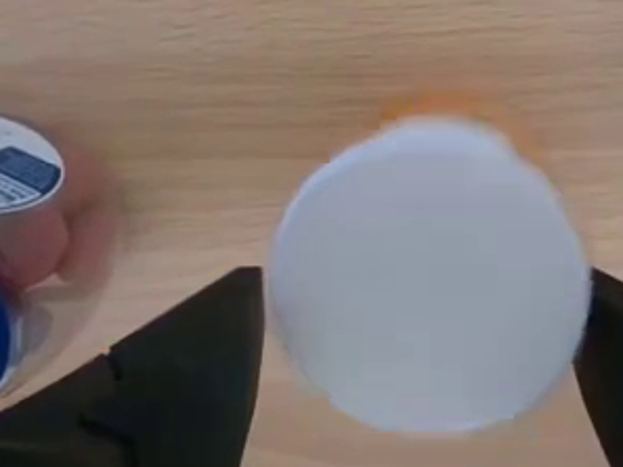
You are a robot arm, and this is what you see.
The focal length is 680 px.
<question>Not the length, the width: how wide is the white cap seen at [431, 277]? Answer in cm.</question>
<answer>4.0</answer>
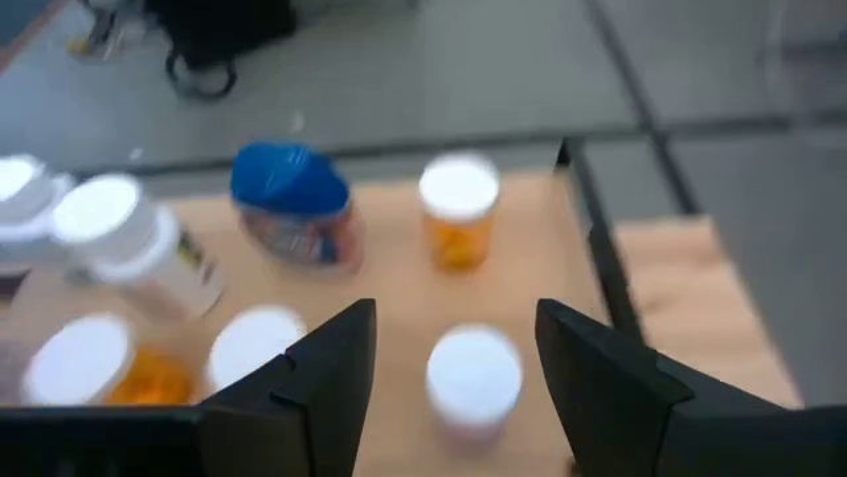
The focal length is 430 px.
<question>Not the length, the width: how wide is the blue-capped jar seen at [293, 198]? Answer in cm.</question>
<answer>6.3</answer>
